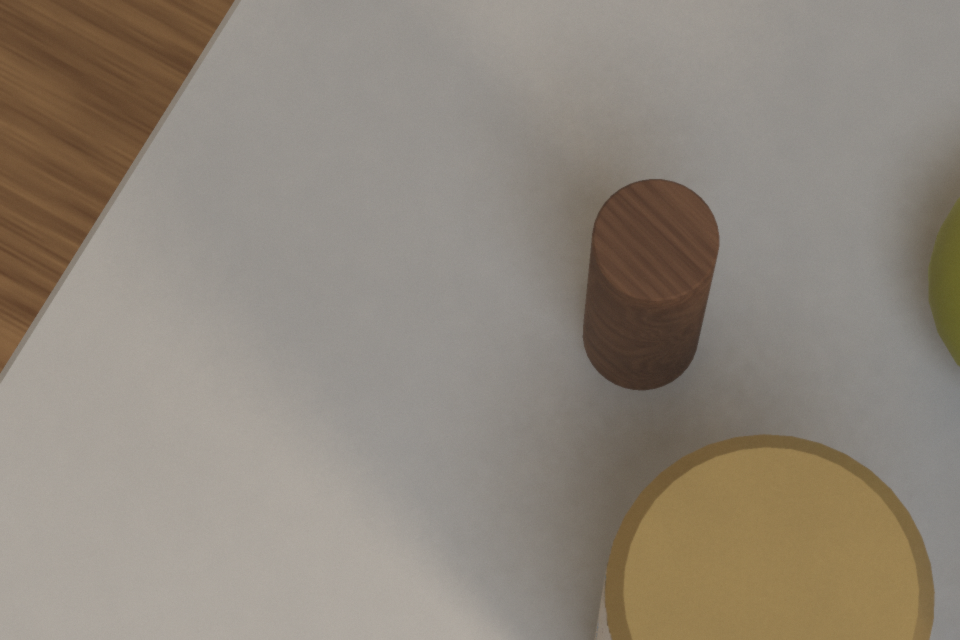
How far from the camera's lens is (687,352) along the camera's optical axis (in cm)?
89.5

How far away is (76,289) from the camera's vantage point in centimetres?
92.1

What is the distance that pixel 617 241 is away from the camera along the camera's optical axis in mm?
834

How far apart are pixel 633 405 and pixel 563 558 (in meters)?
0.044

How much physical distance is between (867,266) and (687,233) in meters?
0.103

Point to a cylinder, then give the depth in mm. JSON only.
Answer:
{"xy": [648, 283], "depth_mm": 831}

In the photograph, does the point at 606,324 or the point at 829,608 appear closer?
the point at 829,608

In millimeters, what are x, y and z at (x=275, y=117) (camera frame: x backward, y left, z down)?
(-934, 54, -54)

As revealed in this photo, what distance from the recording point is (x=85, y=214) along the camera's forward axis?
1760mm

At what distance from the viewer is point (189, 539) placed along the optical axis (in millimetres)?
904

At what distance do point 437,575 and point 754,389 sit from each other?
9.5 centimetres

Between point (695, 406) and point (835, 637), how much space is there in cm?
13.8

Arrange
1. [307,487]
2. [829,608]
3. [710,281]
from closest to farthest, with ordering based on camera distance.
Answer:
[829,608]
[710,281]
[307,487]

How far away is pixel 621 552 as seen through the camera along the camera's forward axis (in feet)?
2.599

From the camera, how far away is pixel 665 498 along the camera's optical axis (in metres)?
0.794

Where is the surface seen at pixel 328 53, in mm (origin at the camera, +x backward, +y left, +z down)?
(-939, 40, -71)

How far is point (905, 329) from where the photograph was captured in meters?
0.918

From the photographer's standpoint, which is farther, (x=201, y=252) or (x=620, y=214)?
(x=201, y=252)
